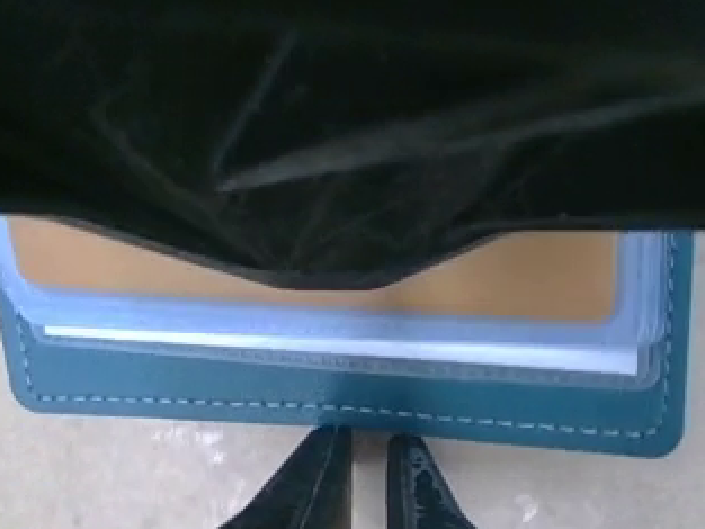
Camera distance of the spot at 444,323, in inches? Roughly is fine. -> 5
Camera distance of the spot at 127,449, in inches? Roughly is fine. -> 6
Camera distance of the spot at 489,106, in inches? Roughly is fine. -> 2
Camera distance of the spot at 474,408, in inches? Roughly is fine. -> 6
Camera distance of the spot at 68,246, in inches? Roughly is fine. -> 5
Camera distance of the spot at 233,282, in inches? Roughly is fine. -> 5
